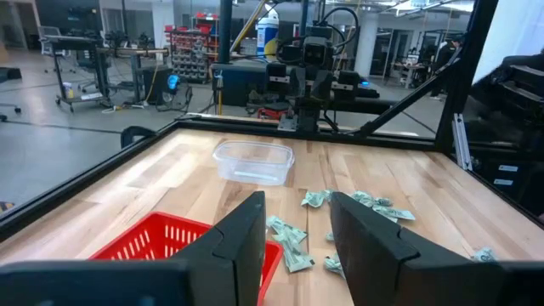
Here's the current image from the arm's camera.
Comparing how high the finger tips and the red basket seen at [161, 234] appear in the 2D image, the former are higher.
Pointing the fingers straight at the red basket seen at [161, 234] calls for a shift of 12.7 cm to the left and 11.8 cm down.
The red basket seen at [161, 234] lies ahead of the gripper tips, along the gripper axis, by 14.2 cm.
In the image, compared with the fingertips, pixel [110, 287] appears lower.
